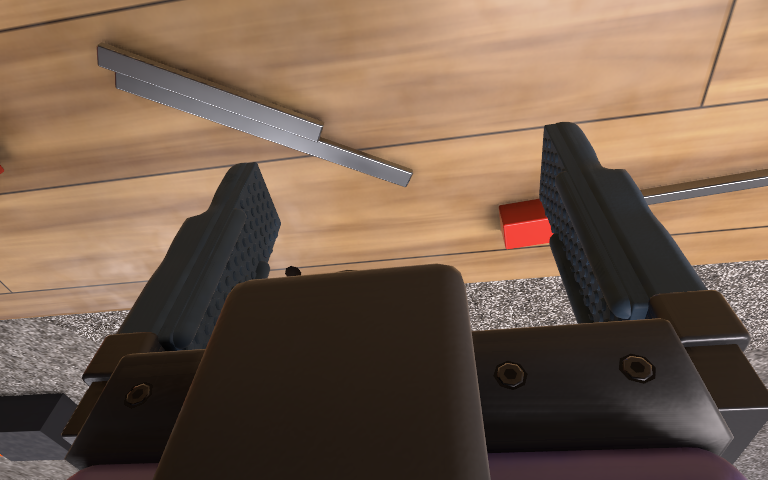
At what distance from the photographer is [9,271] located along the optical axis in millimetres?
534

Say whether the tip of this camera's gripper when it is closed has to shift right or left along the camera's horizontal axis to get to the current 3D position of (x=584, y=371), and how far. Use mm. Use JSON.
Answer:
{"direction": "right", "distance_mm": 24}

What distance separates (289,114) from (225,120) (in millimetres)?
59

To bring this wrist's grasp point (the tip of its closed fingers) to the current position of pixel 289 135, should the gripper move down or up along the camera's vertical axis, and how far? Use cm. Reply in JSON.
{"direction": "up", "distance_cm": 6.9}

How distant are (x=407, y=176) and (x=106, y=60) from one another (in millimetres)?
258

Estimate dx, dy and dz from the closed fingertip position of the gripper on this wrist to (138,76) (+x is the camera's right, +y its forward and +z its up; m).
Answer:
(-0.200, 0.198, 0.108)

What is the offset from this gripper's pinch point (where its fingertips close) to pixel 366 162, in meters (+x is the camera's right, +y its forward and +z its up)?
(-0.021, 0.248, 0.048)

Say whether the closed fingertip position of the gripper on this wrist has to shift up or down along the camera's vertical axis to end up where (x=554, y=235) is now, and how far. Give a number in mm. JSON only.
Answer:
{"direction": "down", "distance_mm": 20}

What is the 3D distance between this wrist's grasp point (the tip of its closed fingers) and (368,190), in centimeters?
28.0

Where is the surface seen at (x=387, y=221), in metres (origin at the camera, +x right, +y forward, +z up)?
(0.004, 0.459, 0.019)

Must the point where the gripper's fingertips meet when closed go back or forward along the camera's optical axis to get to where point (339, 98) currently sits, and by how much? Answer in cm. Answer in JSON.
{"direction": "forward", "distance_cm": 21.8}

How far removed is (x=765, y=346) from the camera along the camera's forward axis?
6.540ft

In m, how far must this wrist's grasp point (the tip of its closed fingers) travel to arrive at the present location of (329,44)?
0.234

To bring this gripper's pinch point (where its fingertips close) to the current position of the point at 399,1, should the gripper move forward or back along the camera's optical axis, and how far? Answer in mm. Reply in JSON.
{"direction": "forward", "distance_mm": 167}

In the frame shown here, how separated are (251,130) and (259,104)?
0.030 m

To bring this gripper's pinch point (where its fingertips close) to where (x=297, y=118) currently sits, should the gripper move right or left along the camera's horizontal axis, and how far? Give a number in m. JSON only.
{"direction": "left", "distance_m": 0.077}

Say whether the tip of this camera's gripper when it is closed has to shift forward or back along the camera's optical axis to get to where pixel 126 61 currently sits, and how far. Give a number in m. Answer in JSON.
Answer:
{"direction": "forward", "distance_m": 0.191}

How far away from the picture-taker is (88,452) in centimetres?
6.9

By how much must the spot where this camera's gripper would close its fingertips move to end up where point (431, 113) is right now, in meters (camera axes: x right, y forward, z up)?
(0.035, 0.223, 0.086)

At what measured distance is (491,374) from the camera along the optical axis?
0.067 metres
